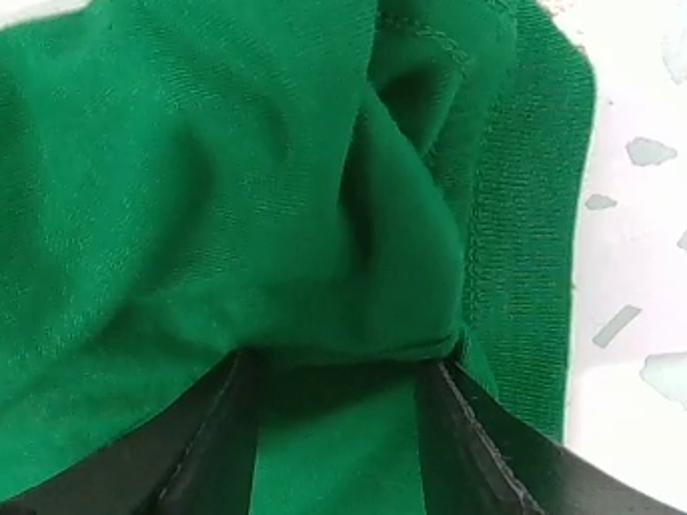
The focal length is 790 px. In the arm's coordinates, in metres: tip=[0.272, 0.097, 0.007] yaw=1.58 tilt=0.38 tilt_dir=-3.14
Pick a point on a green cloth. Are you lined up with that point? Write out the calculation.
Green cloth: at (299, 143)
Spot straight below the gripper: (333, 369)
Gap right in the image ~ -0.005 m
Gap up in the image ~ 0.048 m
Image right, in the arm's axes = (cos(yaw), sin(yaw)) = (cos(1.58), sin(1.58)) = (-0.009, 1.000)
Image up, in the arm's axes = (-sin(yaw), cos(yaw)) = (-1.000, -0.009)
Move = gap right * image right + gap up * image up = -0.005 * (-0.009, 1.000) + 0.048 * (-1.000, -0.009) = (-0.048, -0.005) m
New position = tip + move = (0.272, 0.097) + (-0.048, -0.005) = (0.224, 0.092) m
Distance to move = sqrt((-0.048)**2 + (-0.005)**2) = 0.048 m
Lined up (within 0.02 m)? 0.048 >= 0.02, so no
